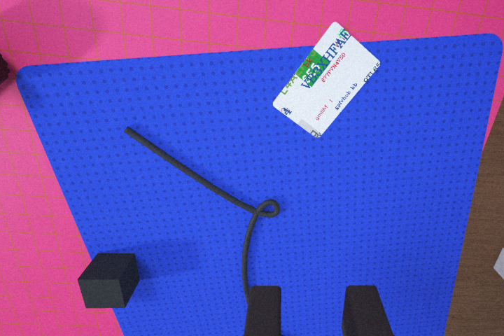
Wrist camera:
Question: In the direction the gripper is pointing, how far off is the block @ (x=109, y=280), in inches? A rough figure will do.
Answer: 6 inches

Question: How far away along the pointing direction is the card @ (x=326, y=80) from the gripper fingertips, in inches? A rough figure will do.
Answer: 8 inches

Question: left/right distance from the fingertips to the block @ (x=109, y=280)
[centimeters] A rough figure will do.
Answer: Left 18 centimeters

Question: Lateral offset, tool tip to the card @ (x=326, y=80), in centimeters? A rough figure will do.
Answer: Right 3 centimeters

